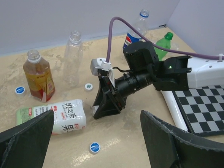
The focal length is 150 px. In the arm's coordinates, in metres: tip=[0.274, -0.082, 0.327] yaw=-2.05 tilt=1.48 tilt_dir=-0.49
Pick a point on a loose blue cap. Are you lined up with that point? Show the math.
Loose blue cap: at (94, 147)
Going straight down, the gripper lands at: (81, 166)
Error right in the image ≈ 0.031 m
Error up in the image ≈ 0.047 m
Image right, in the arm's axes = (cos(yaw), sin(yaw)) = (cos(-2.05), sin(-2.05)) = (-0.461, -0.887)
Image up, in the arm's axes = (-sin(yaw), cos(yaw)) = (0.887, -0.461)
Move = error right * image right + error up * image up = 0.031 * (-0.461, -0.887) + 0.047 * (0.887, -0.461) = (0.027, -0.049) m
Target = tip + move = (0.274, -0.082) + (0.027, -0.049) = (0.301, -0.131) m
Distance to move = sqrt(0.027^2 + (-0.049)^2) = 0.056 m
Lined up (within 0.02 m)? 0.056 >= 0.02, so no
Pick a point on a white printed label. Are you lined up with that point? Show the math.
White printed label: at (62, 116)
Going straight down, the gripper lands at: (81, 166)
Error right in the image ≈ -0.064 m
Error up in the image ≈ 0.105 m
Image right, in the arm's axes = (cos(yaw), sin(yaw)) = (cos(-2.05), sin(-2.05)) = (-0.461, -0.887)
Image up, in the arm's axes = (-sin(yaw), cos(yaw)) = (0.887, -0.461)
Move = error right * image right + error up * image up = -0.064 * (-0.461, -0.887) + 0.105 * (0.887, -0.461) = (0.123, 0.008) m
Target = tip + move = (0.274, -0.082) + (0.123, 0.008) = (0.397, -0.074) m
Distance to move = sqrt(0.123^2 + 0.008^2) = 0.123 m
Lined up (within 0.02 m)? 0.123 >= 0.02, so no
